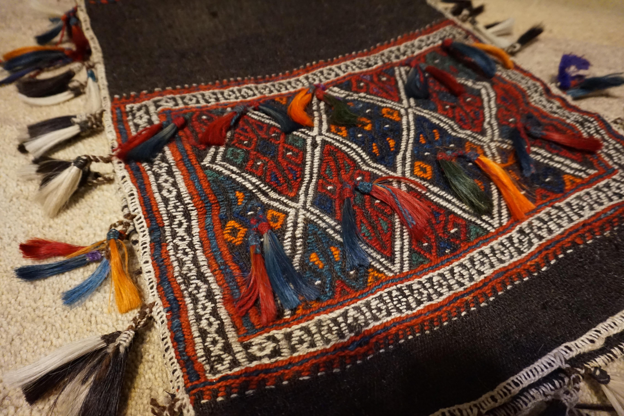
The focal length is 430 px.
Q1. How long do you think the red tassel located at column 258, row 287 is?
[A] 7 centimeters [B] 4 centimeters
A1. A

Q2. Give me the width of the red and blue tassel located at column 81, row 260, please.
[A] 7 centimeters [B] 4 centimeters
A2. A

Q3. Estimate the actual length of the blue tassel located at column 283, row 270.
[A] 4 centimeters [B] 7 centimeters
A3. B

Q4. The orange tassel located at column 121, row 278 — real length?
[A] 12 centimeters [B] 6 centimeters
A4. B

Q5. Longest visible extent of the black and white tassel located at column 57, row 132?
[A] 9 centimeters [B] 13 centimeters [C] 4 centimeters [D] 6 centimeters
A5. A

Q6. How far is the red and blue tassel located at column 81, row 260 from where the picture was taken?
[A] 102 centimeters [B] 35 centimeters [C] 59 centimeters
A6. B

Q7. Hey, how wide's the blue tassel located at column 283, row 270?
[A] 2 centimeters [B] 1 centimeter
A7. A

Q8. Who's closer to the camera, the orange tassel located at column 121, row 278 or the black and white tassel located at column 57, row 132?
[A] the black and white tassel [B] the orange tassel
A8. B

